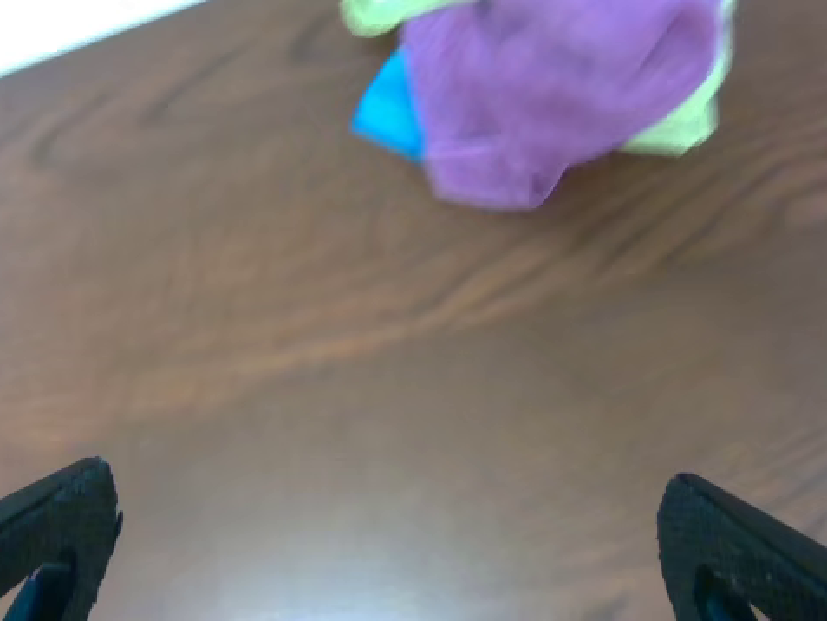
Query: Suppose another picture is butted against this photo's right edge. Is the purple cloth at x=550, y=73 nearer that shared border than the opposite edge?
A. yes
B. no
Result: A
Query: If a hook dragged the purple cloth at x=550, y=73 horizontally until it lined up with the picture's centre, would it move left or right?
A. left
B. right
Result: A
